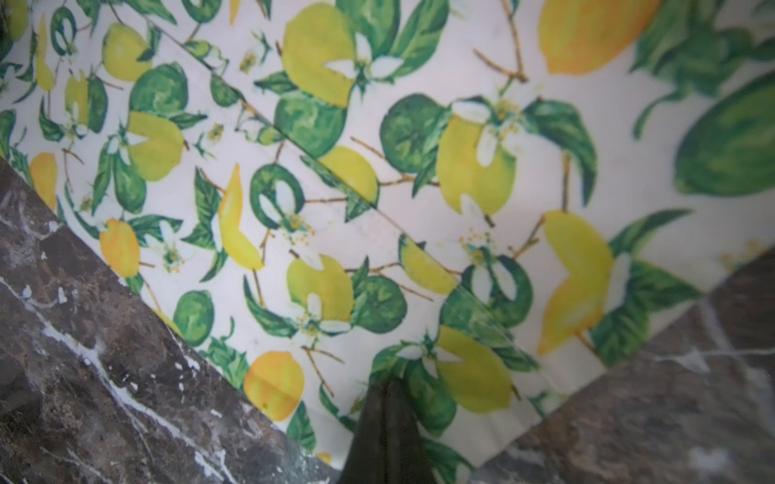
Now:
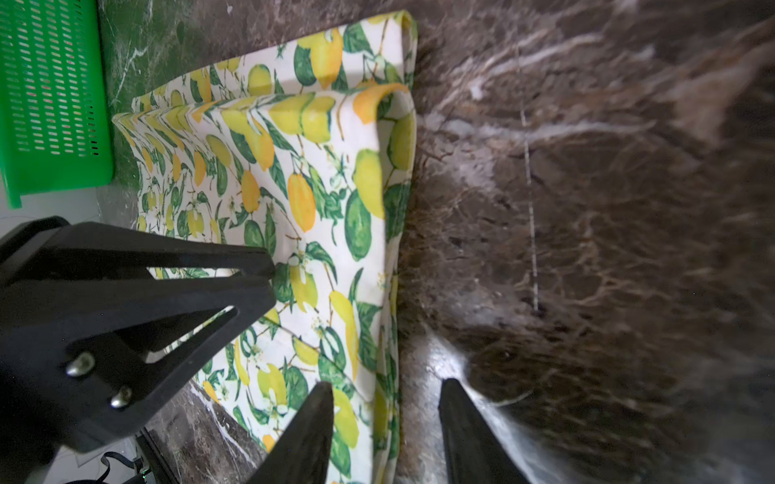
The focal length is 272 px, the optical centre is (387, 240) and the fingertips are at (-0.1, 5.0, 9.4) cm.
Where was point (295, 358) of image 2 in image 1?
[394, 268]
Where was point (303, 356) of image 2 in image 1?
[416, 272]
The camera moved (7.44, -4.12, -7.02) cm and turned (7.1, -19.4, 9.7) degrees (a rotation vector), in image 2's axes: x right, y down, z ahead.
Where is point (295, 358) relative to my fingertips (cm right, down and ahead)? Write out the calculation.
In image 1: (394, 268)
Lens distortion: small
With the camera's turn undone = (394, 268) rotated by (-7.1, 19.4, -9.7) degrees = (500, 296)
Shift in x = 500 − 295 = 205 px
Pixels from centre = 500 − 387 = 113 px
Depth = (focal length × move right − pixels from centre × move ahead) / shift = (272 × 7.44 − 113 × (-7.02)) / 205 = (2023.68 − (-793.26)) / 205 = 2816.94 / 205 = 13.7 cm
Right of the camera ≈ -4.7 cm
Down from the camera ≈ 5.6 cm
Offset = (right, down, depth) − fingertips = (-4.7, 5.6, 13.7) − (-0.1, 5.0, 9.4) = (-4.6, 0.6, 4.3) cm
Between the fingers? no
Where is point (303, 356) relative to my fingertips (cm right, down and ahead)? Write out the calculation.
In image 1: (416, 272)
Lens distortion: small
With the camera's turn undone = (416, 272) rotated by (-7.1, 19.4, -9.7) degrees = (527, 298)
Shift in x = 527 − 303 = 224 px
Pixels from centre = 527 − 387 = 140 px
Depth = (focal length × move right − pixels from centre × move ahead) / shift = (272 × 7.44 − 140 × (-7.02)) / 224 = (2023.68 − (-982.8)) / 224 = 3006.48 / 224 = 13.4 cm
Right of the camera ≈ -4.2 cm
Down from the camera ≈ 5.4 cm
Offset = (right, down, depth) − fingertips = (-4.2, 5.4, 13.4) − (-0.1, 5.0, 9.4) = (-4.1, 0.4, 4.0) cm
Between the fingers? no
